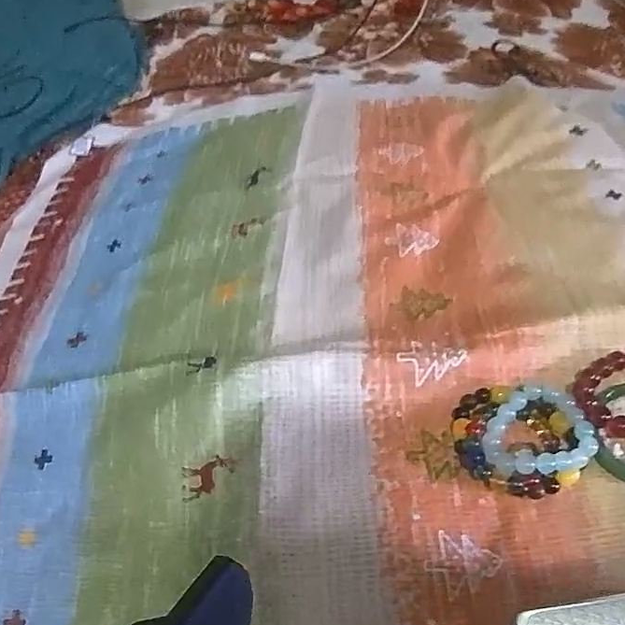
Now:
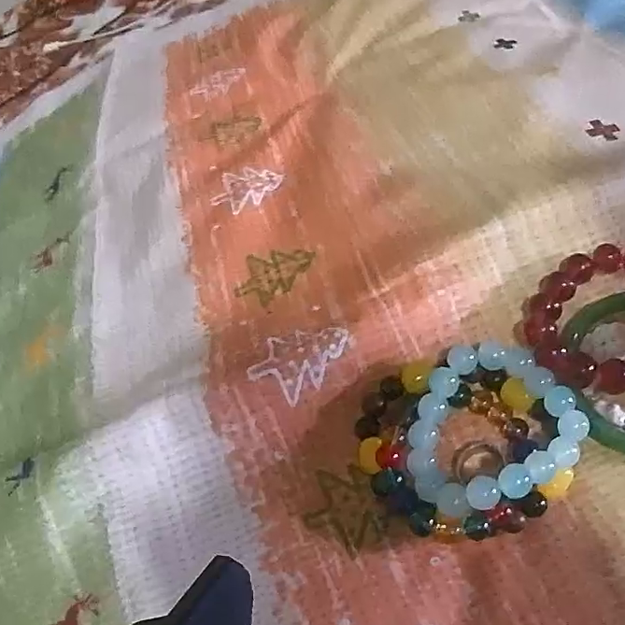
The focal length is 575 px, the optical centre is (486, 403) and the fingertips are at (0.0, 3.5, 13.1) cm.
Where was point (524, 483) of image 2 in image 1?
[551, 466]
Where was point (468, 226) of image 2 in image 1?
[556, 314]
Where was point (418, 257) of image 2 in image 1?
[520, 322]
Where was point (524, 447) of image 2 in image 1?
[555, 451]
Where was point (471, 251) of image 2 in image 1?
[554, 330]
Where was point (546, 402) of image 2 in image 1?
[576, 429]
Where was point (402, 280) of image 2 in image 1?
[507, 333]
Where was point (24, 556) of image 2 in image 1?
[184, 418]
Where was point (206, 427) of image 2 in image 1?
[357, 380]
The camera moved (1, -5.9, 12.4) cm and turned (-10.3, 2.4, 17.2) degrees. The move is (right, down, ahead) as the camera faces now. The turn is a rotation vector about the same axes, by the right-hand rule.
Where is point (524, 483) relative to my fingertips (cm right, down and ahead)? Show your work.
Match in image 1: (551, 466)
Lens distortion: small
Corrected for the turn = (551, 466) rotated by (10.3, -2.4, -17.2) degrees = (527, 345)
Disparity in y = 345 − 483 = -138 px
Pixels from centre = 345 − 403 = -58 px
Depth = (focal length × move down − pixels from centre × move ahead) ÷ disparity = (575 × (-5.9) − (-58) × 12.4) ÷ (-138) = (-3392.5 − (-719.2)) ÷ (-138) = -2673.3 ÷ (-138) = 19.4 cm
Right of the camera = (x − centre x) × depth ÷ focal length = (524 − 486) × 19.4 ÷ 575 = 1.3 cm
Down from the camera = (y − centre y) × depth ÷ focal length = (483 − 403) × 19.4 ÷ 575 = 2.7 cm
Offset = (right, down, depth) − fingertips = (1.3, 2.7, 19.4) − (0.0, 3.5, 13.1) = (1.3, -0.8, 6.3) cm
Is that point where the fingertips would close? no
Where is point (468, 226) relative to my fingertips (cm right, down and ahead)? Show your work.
Match in image 1: (556, 314)
Lens distortion: too large to triangulate
Depth by eye ≈ 24.6 cm
Right of the camera ≈ -0.8 cm
Down from the camera ≈ -7.8 cm
Offset = (right, down, depth) − fingertips = (-0.8, -7.8, 24.6) − (0.0, 3.5, 13.1) = (-0.8, -11.3, 11.5) cm
Is that point where the fingertips would close? no
